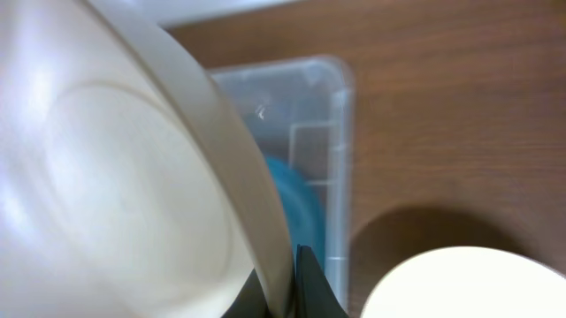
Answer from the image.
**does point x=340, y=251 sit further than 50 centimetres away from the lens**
No.

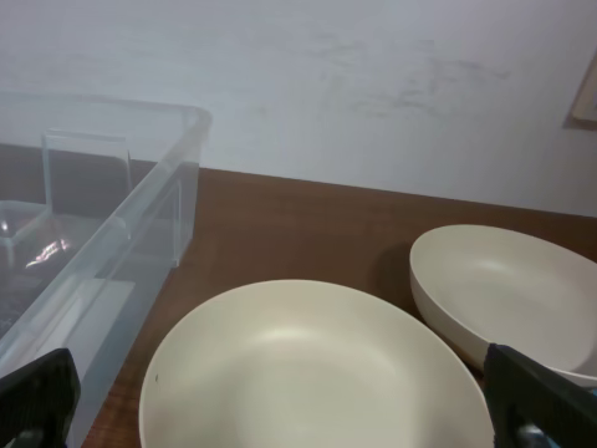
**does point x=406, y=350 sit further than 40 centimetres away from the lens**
No.

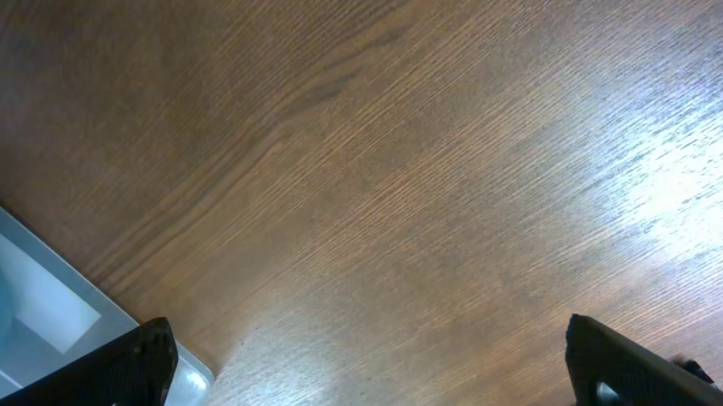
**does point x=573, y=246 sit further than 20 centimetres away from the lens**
Yes.

